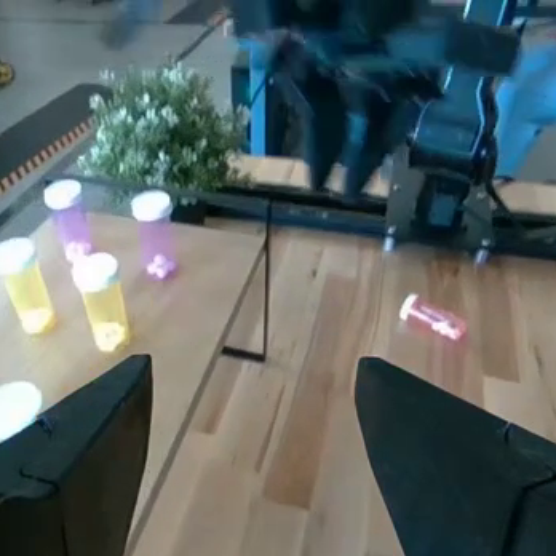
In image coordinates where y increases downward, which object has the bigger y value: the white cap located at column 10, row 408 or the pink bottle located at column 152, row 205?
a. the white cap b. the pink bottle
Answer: a
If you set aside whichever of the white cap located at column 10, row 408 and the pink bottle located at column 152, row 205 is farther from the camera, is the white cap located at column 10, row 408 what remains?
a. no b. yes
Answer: b
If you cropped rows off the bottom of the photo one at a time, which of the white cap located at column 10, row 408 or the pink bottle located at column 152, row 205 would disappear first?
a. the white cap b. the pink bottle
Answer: a
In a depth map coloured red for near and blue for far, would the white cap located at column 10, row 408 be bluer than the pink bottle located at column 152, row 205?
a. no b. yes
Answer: a
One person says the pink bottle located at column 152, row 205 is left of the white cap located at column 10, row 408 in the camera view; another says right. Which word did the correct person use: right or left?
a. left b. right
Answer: b
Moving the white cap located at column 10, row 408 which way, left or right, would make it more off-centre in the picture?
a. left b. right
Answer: a
